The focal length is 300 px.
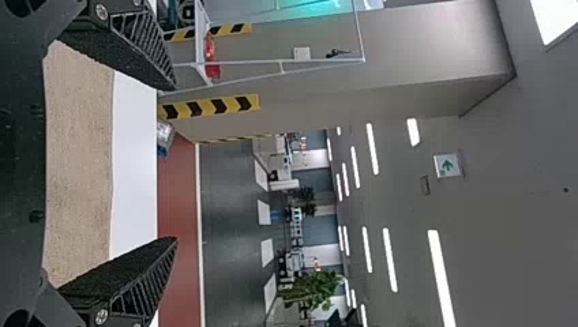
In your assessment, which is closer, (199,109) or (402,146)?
(199,109)

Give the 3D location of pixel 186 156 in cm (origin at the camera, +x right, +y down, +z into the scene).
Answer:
(-103.8, -6.0, 286.0)

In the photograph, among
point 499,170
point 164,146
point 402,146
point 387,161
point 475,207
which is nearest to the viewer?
point 164,146

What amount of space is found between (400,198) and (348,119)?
9.516 ft

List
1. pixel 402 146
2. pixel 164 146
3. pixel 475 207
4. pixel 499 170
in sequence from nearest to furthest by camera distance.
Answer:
pixel 164 146 → pixel 499 170 → pixel 475 207 → pixel 402 146

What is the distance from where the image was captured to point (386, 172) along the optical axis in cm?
576.2

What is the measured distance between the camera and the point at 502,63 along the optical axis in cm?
214.7

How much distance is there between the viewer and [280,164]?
8.823 m

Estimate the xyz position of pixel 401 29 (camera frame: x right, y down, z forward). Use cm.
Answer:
(82.9, -102.2, 226.0)

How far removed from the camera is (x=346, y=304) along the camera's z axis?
35.229 ft

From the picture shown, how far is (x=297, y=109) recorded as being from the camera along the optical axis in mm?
2391

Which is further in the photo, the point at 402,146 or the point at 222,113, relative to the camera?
the point at 402,146

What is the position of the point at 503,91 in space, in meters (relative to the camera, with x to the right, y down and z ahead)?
(1.634, -0.547, 2.279)

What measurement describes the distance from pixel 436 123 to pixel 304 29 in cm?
204.0

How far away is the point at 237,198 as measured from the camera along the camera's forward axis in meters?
4.844

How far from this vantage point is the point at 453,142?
3.123 metres

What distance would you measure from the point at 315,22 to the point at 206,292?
274.8 cm

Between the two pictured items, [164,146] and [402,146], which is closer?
[164,146]

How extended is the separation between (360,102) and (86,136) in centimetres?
222.1

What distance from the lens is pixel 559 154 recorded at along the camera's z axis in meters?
1.847

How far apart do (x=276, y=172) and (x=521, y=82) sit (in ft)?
25.029

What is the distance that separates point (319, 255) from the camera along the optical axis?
11246mm

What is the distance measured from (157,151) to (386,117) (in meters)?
1.999
